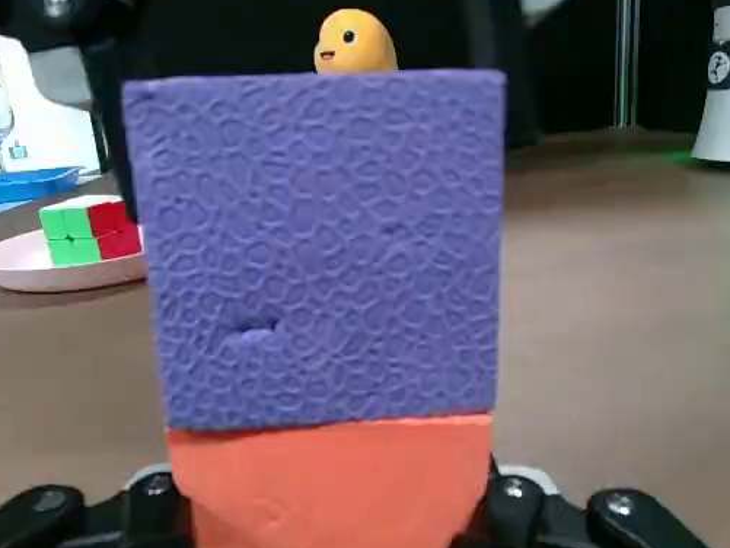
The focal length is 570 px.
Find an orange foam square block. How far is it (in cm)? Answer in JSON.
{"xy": [338, 500], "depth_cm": 9.9}
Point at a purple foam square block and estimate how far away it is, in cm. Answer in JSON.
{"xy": [316, 247], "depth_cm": 8.7}
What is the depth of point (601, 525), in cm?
9.8
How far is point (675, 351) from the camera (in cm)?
25.1
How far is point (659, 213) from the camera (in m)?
0.496
